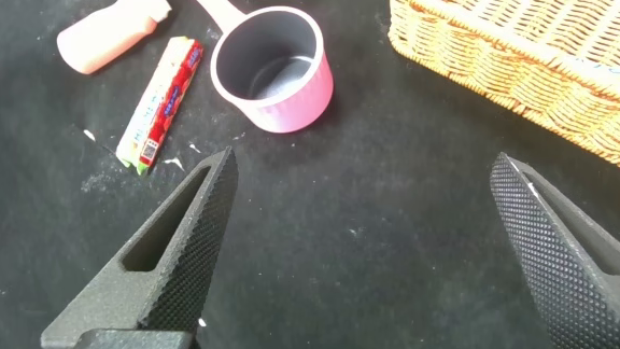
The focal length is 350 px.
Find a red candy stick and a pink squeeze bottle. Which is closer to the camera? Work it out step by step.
Red candy stick: pixel (159, 101), depth: about 31.3 cm
Pink squeeze bottle: pixel (110, 31), depth: about 34.9 cm
Comparison: 31.3 < 34.9
Closer to the camera: red candy stick
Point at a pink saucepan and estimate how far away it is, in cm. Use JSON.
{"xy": [273, 70], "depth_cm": 31.6}
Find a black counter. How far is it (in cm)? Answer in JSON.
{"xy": [406, 264], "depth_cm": 24.2}
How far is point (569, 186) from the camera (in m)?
0.234
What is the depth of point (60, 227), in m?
0.314
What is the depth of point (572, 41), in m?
0.263
